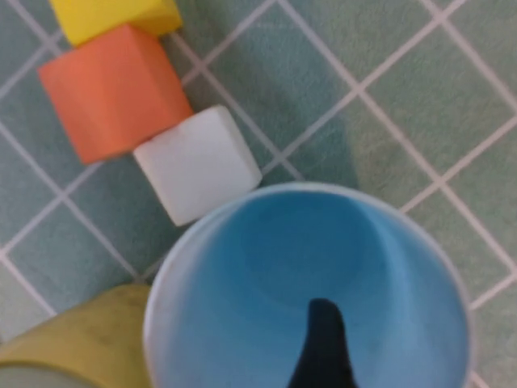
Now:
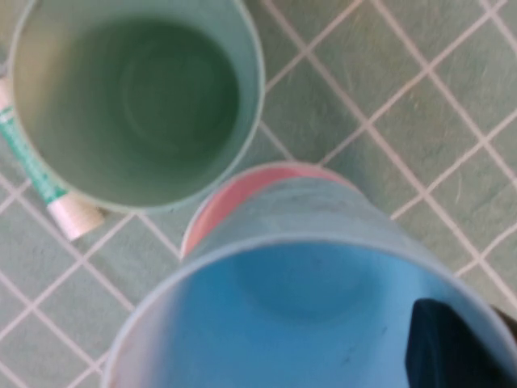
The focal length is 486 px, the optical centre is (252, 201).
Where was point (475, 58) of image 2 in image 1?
[505, 321]
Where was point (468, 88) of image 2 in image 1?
[494, 355]
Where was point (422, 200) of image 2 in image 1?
out of view
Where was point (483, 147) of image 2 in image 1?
out of view
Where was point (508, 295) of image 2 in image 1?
out of view
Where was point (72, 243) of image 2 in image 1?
out of view
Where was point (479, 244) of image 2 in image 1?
out of view
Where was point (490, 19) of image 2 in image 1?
out of view
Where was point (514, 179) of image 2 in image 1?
out of view
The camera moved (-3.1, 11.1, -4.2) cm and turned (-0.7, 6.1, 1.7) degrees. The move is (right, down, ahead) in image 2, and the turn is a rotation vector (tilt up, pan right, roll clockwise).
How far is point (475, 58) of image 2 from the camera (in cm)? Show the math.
In image 1: (505, 321)
Lens distortion: small
With the camera's turn undone = (505, 321) rotated by (0.7, -6.1, -1.7) degrees = (445, 303)
Parallax in y = 303 - 58 = 245 px
Pixels from centre = 303 - 201 = 102 px
Depth = (focal length * move down - pixels from centre * move ahead) / parallax = (486 * 11.1 - 102 * (-4.2)) / 245 = (5394.6 - (-428.4)) / 245 = 5823 / 245 = 23.8 cm
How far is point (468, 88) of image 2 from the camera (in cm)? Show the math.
In image 1: (494, 355)
Lens distortion: small
With the camera's turn undone = (494, 355) rotated by (0.7, -6.1, -1.7) degrees = (436, 336)
Parallax in y = 336 - 88 = 248 px
Pixels from centre = 336 - 201 = 135 px
Depth = (focal length * move down - pixels from centre * move ahead) / parallax = (486 * 11.1 - 135 * (-4.2)) / 248 = (5394.6 - (-567)) / 248 = 5961.6 / 248 = 24.0 cm
